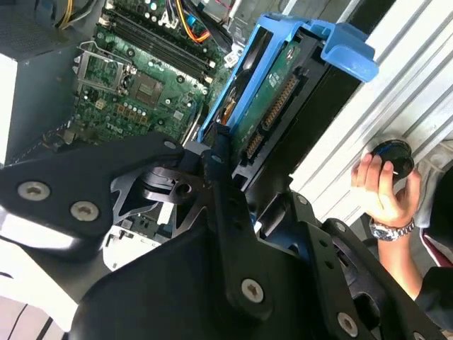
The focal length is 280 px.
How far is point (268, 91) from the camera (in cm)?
12.6
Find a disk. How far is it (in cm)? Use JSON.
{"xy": [279, 85], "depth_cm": 11.4}
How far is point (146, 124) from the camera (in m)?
0.438
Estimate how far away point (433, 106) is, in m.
0.423
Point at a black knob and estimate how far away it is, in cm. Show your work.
Position in the image: (391, 155)
Edge pixels: (384, 141), (408, 174)
Size in pixels = √((408 - 384)² + (174 - 141)²) = 41 px
Physical size ≈ 5.9 cm
Distance = focal length · physical size / size in pixels = 280 · 5.9 / 41 = 40.3 cm
